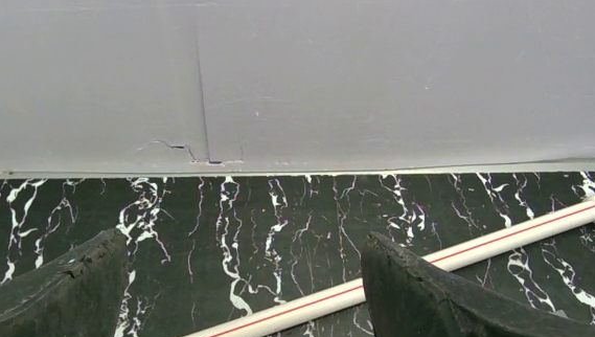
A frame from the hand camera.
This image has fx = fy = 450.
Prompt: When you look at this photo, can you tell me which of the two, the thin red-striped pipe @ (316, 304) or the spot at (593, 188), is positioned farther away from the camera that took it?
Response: the spot at (593, 188)

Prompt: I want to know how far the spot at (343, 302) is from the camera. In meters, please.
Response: roughly 0.485 m

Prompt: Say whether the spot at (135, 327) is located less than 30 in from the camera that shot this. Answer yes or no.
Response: yes

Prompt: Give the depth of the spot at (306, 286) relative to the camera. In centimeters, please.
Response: roughly 51.3 cm

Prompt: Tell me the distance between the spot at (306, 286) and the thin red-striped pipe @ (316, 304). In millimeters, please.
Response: roughly 39 mm

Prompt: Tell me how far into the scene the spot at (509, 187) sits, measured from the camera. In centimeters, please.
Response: roughly 61.4 cm

